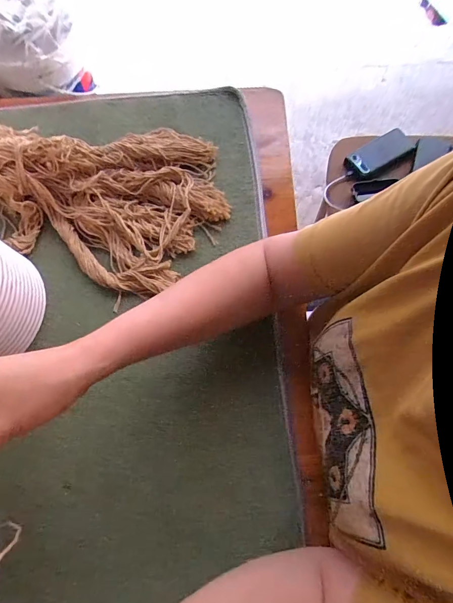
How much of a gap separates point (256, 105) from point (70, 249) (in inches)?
13.19

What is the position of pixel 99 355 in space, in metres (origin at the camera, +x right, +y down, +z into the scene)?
(-0.095, 0.040, 0.266)

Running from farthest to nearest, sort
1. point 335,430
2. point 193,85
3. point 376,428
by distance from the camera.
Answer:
1. point 193,85
2. point 335,430
3. point 376,428

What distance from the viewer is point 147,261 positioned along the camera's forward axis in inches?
17.15

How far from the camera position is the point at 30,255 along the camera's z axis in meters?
0.46

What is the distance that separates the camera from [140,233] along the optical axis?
452mm

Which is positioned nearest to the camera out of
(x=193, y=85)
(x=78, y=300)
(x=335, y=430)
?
(x=335, y=430)

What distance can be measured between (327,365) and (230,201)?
257 millimetres

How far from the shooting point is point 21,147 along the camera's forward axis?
428mm

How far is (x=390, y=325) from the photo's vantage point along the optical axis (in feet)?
0.87

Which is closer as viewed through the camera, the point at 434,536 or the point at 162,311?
the point at 434,536

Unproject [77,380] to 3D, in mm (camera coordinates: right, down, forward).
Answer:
(-105, 56, 253)

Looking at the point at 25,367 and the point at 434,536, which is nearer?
the point at 434,536

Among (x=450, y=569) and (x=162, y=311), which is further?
(x=162, y=311)

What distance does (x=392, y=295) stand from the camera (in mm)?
264

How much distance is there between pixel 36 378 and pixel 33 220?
293 millimetres

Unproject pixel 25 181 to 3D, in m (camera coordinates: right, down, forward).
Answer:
(-0.246, -0.147, 0.437)

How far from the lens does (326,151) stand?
133.8 centimetres

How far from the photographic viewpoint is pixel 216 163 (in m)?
0.49

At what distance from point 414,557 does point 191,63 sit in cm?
131.1

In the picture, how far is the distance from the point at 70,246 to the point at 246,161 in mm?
260

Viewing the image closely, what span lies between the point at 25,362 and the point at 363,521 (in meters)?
0.27

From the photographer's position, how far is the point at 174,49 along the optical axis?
3.390 feet
